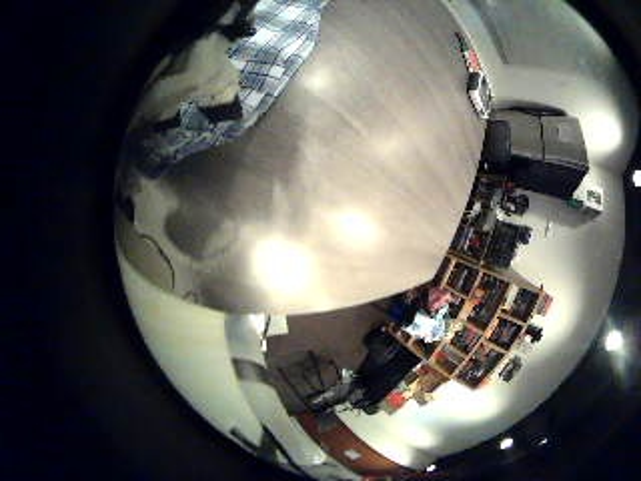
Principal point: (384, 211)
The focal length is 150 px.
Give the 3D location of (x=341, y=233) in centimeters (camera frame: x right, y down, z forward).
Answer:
(-6.7, 3.4, 22.6)

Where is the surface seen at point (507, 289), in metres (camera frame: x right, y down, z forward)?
(1.363, 0.861, 1.240)

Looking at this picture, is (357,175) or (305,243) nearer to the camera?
(305,243)

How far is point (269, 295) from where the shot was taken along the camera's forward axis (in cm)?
16.4

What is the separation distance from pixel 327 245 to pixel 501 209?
1.981 meters

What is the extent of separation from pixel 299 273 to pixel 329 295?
0.077 meters

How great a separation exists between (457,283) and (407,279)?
1757 millimetres

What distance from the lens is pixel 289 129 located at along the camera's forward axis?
0.472 ft

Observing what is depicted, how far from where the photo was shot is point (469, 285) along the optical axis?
1.758 meters

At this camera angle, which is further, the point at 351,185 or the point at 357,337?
the point at 357,337

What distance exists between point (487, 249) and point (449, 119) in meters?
1.877

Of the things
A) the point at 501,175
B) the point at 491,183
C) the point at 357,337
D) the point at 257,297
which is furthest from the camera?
the point at 491,183

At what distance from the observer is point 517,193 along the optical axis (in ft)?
5.264

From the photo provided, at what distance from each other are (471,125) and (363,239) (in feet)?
1.858

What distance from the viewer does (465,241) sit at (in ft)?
5.776

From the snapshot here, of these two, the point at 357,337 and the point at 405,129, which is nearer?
the point at 405,129

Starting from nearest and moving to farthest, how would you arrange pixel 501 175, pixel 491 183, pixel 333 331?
pixel 333 331
pixel 501 175
pixel 491 183

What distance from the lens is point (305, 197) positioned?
0.586 feet

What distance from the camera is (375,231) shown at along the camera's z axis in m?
0.272

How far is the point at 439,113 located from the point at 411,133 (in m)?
0.133

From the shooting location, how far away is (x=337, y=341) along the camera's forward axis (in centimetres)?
131.5

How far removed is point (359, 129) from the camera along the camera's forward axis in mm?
204

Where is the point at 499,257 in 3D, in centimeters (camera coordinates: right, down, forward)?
(142.0, 56.5, 152.4)
